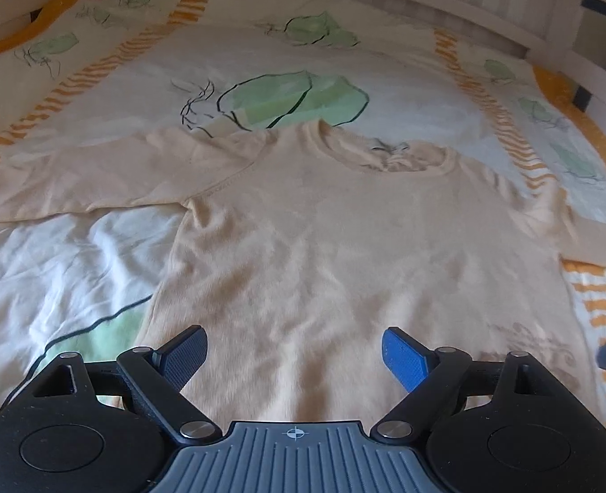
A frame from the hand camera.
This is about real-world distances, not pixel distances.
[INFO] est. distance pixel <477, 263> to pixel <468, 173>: 161 mm
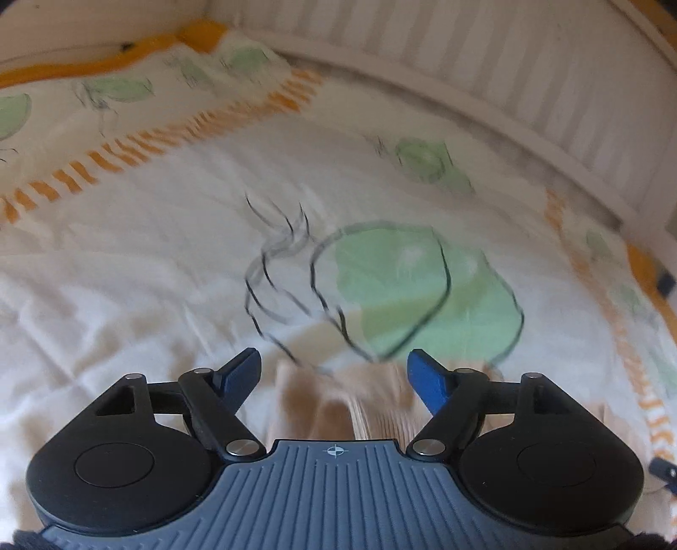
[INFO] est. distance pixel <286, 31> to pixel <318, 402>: 1097 mm
